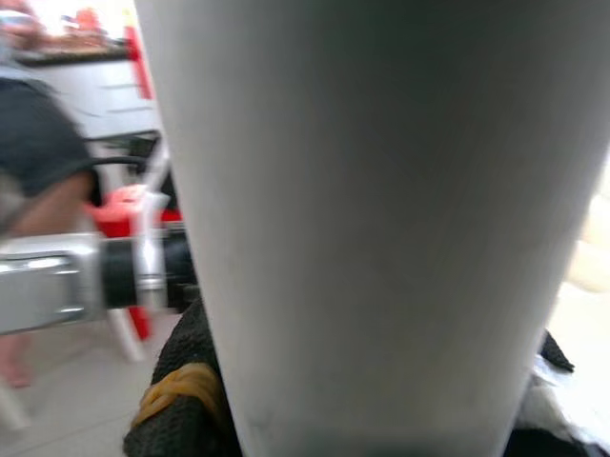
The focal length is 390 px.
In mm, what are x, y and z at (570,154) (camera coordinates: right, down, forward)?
(35, -9, 51)

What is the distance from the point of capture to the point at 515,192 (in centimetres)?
5.1

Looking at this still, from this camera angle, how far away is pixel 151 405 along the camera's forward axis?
0.060m

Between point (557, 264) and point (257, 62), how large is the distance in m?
0.053

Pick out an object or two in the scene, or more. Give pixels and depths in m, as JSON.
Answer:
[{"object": "tube", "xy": [381, 219], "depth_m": 0.051}]

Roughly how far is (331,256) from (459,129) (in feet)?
0.076

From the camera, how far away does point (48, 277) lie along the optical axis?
0.732 feet

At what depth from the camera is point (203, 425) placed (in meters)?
0.060

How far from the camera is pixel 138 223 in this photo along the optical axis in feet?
0.771

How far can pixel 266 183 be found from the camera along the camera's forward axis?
0.053 m

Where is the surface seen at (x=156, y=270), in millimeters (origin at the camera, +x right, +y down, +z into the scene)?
(-91, 29, 234)

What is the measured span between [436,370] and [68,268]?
23.1cm

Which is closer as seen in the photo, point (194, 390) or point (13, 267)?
point (194, 390)

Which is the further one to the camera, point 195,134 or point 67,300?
point 67,300

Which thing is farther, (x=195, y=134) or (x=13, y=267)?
(x=13, y=267)

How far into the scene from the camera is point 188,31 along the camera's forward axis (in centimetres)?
4.9

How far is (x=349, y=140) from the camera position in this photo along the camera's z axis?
0.157 ft
